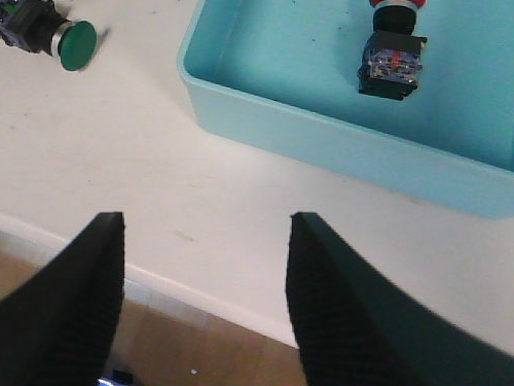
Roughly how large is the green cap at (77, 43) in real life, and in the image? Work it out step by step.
Physical span ≈ 3.6 cm
Edge pixels: (63, 66), (90, 25)
Apparent span = √((90 - 63)² + (66 - 25)²) = 49 px
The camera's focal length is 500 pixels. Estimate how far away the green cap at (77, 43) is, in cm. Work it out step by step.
Distance from the camera = focal length × physical span / apparent span = 500 × 3.6 / 49 = 36.7 cm
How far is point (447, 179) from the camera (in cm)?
28.5
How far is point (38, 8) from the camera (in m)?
0.362
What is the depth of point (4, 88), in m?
0.372
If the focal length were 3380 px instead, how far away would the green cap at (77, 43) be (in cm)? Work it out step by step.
Distance from the camera = focal length × physical span / apparent span = 3380 × 3.6 / 49 = 248.3 cm
